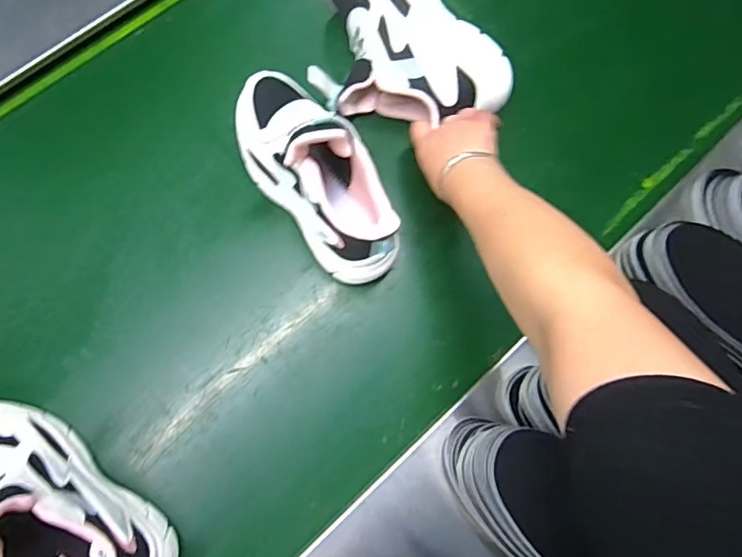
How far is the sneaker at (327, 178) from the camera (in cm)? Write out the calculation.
Edges: (245, 82), (392, 265)
Actual span across the line of sight ≈ 22.6 cm
Span in the image = √((392 - 245)² + (265 - 82)²) = 235 px
Focal length ≈ 500 px
Depth = focal length × actual span / span in the image = 500 × 22.6 / 235 = 48.1 cm
